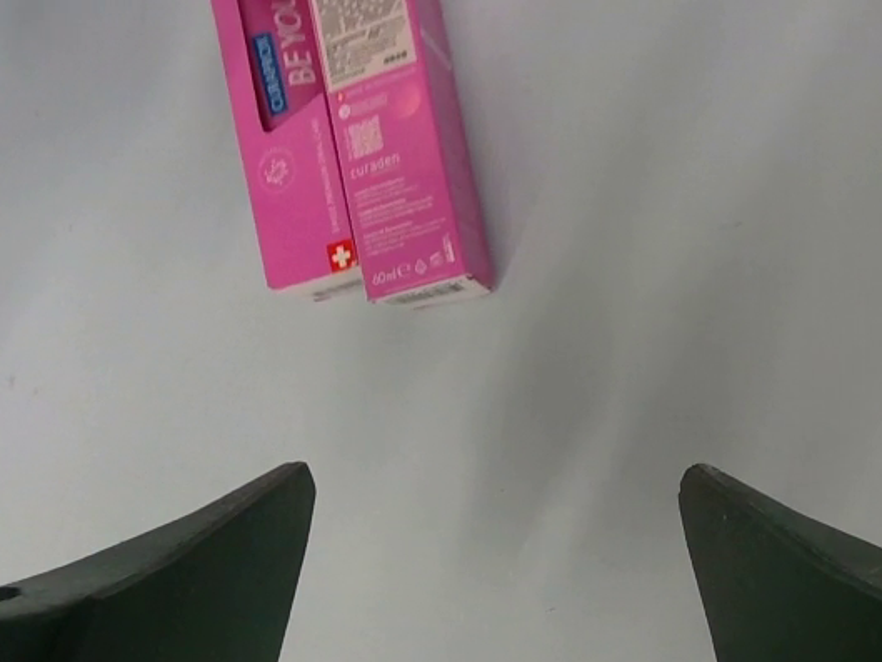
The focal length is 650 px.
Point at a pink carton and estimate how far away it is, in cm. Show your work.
Location: (385, 54)
Opposite edges: (341, 159), (463, 135)
Size in pixels = √((463 − 341)² + (159 − 135)²) = 124 px
Real size ≈ 4.4 cm
Distance from the camera = focal length × real size ÷ size in pixels = 650 × 4.4 ÷ 124 = 23.1 cm
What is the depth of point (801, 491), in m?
0.219
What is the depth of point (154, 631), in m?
0.084
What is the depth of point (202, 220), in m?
0.275
